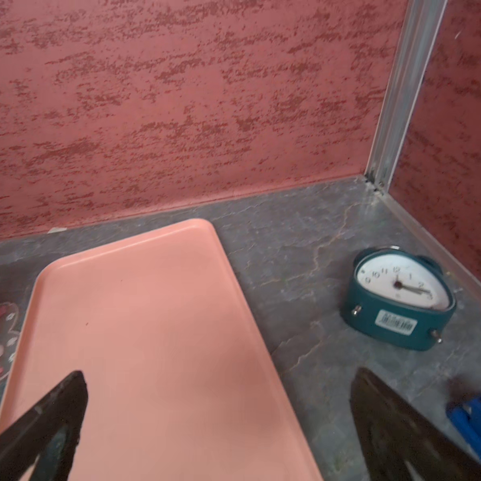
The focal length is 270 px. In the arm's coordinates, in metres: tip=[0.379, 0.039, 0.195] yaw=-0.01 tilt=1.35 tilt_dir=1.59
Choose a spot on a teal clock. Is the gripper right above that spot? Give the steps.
Teal clock: pixel (399, 306)
Spot straight below the gripper: below the image
Offset right in the image ≈ 0.151 m
Offset up in the image ≈ 0.106 m
Image right, in the arm's axes = (cos(yaw), sin(yaw)) = (cos(-0.01), sin(-0.01)) = (1.000, -0.010)
Image up, in the arm's axes = (-sin(yaw), cos(yaw)) = (0.010, 1.000)
Move = offset right × image right + offset up × image up = 0.151 × (1.000, -0.010) + 0.106 × (0.010, 1.000) = (0.152, 0.104) m
New position = tip + move = (0.379, 0.039) + (0.152, 0.104) = (0.531, 0.143) m
Distance to move = √(0.152² + 0.104²) = 0.184 m
Lined up (within 0.02 m)? 0.184 ≥ 0.02, so no
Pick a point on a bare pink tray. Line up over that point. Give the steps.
Bare pink tray: pixel (140, 314)
Spot straight below the gripper: below the image
Offset right in the image ≈ -0.117 m
Offset up in the image ≈ 0.161 m
Image right, in the arm's axes = (cos(yaw), sin(yaw)) = (cos(-0.01), sin(-0.01)) = (1.000, -0.010)
Image up, in the arm's axes = (-sin(yaw), cos(yaw)) = (0.010, 1.000)
Move = offset right × image right + offset up × image up = -0.117 × (1.000, -0.010) + 0.161 × (0.010, 1.000) = (-0.115, 0.162) m
New position = tip + move = (0.379, 0.039) + (-0.115, 0.162) = (0.264, 0.201) m
Distance to move = √((-0.115)² + 0.162²) = 0.199 m
Lined up already (within 0.02 m)? 0.199 ≥ 0.02, so no
